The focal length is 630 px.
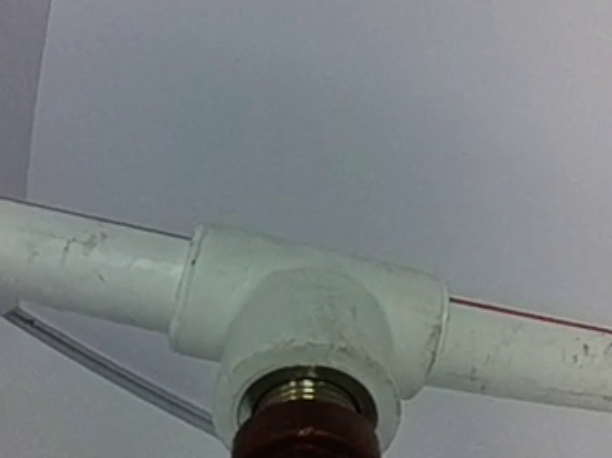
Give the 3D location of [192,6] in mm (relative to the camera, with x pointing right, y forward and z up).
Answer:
(-117, 616, 230)

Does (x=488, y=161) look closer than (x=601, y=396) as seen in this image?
No

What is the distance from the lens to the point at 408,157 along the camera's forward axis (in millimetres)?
570

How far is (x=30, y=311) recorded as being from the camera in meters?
0.807

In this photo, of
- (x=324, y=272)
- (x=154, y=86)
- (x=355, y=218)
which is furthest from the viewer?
(x=154, y=86)

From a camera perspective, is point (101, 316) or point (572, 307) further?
point (572, 307)

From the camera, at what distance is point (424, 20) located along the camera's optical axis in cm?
53.4

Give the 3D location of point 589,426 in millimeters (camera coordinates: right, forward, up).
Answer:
(284, 567, -197)

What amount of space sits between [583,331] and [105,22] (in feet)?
2.120

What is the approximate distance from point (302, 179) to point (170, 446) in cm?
31.5

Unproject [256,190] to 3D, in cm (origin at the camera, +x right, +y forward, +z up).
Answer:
(-5.0, 63.9, 3.9)

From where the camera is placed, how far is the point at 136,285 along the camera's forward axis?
136 mm

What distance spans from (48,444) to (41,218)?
1.766ft

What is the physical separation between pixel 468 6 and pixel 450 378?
453 millimetres

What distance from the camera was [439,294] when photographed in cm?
14.3

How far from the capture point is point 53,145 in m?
0.731

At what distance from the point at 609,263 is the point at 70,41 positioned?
0.627 metres

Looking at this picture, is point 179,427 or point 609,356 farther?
point 179,427

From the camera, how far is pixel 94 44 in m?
0.673

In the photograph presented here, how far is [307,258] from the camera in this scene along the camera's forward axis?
0.465 feet

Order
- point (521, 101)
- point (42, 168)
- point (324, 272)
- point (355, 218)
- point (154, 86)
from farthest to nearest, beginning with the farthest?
point (42, 168)
point (154, 86)
point (355, 218)
point (521, 101)
point (324, 272)

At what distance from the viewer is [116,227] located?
0.466 ft

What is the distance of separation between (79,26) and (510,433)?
65.4 centimetres
